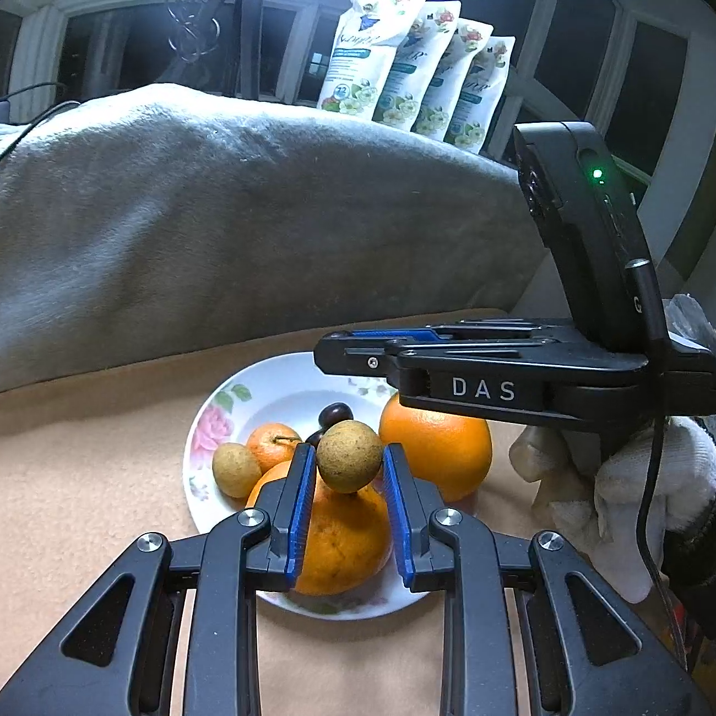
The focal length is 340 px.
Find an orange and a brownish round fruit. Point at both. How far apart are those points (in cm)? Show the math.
Orange: at (343, 546), depth ≈ 12.0 cm
Brownish round fruit: at (348, 455), depth ≈ 11.4 cm
Offset across the image ≈ 4.0 cm
Depth offset = 12.0 - 11.4 = 0.6 cm
Distance = √(offset across the image² + depth offset²) = √(4.0² + 0.6²) = 4.0 cm
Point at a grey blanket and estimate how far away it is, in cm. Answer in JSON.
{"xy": [191, 220], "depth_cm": 16.4}
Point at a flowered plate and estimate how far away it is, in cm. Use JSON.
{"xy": [224, 399], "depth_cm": 20.3}
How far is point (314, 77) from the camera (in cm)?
68.1
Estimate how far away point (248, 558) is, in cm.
6.6
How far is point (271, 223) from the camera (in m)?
0.20
